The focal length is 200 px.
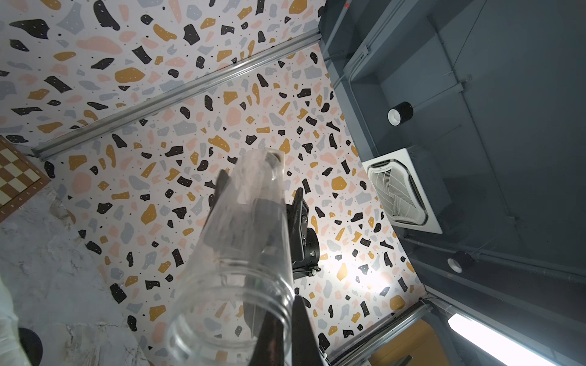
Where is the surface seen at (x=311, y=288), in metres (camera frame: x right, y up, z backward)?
(0.081, -0.342, -0.763)

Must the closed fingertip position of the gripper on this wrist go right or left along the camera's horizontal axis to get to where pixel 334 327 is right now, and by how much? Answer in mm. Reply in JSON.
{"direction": "right", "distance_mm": 172}

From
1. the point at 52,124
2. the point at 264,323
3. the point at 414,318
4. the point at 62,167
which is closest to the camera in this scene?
the point at 264,323

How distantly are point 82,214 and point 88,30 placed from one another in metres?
0.475

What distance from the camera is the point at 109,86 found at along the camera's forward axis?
0.521 meters

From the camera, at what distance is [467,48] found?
1974 millimetres

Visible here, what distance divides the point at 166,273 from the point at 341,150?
0.731 meters

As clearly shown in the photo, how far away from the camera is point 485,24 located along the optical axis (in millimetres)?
1800

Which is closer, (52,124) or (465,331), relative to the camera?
(52,124)

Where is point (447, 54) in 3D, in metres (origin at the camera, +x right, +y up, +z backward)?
(1.633, 1.317, -2.130)

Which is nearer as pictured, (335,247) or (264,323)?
(264,323)

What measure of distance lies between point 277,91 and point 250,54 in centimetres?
13.6

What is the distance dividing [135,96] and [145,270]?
0.493 metres

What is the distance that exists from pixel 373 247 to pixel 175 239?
0.727m

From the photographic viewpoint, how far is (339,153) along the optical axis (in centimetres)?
80.1

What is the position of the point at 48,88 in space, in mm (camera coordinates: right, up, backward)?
(-523, 208, -447)

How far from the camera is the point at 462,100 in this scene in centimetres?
218.9

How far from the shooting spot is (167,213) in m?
0.665

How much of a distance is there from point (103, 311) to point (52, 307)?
11.9 cm

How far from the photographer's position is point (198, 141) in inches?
27.03

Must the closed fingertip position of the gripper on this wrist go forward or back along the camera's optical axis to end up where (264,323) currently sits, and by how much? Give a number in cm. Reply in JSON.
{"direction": "back", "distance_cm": 1.9}

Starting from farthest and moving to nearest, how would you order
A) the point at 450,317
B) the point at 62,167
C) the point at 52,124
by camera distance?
the point at 450,317
the point at 62,167
the point at 52,124

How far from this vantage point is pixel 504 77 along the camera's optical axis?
184.0 centimetres

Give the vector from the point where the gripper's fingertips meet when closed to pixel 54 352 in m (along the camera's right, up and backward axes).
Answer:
(-0.452, -0.240, -0.298)

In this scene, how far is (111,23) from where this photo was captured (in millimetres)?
397

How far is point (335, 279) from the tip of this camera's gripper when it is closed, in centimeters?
75.9

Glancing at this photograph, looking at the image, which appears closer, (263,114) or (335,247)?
(263,114)
